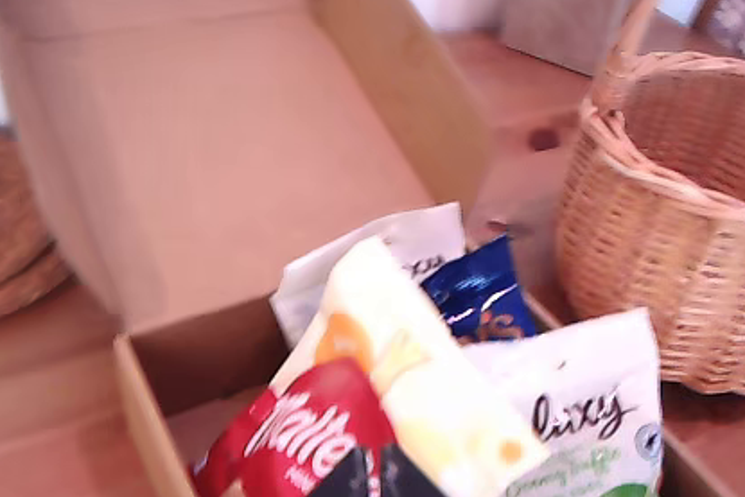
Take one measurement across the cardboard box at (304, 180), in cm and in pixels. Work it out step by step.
Physical size ≈ 22.7 cm
Edges: (78, 271), (476, 112)
Apparent size = √((476 − 78)² + (271 − 112)²) = 429 px
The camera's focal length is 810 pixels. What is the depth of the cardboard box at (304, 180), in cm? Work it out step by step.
Distance from the camera = focal length × physical size / apparent size = 810 × 22.7 / 429 = 42.9 cm
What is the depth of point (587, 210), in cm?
45.9
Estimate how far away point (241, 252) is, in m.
0.401
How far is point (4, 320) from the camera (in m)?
0.450
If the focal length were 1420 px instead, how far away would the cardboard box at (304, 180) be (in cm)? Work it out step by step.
Distance from the camera = focal length × physical size / apparent size = 1420 × 22.7 / 429 = 75.1 cm
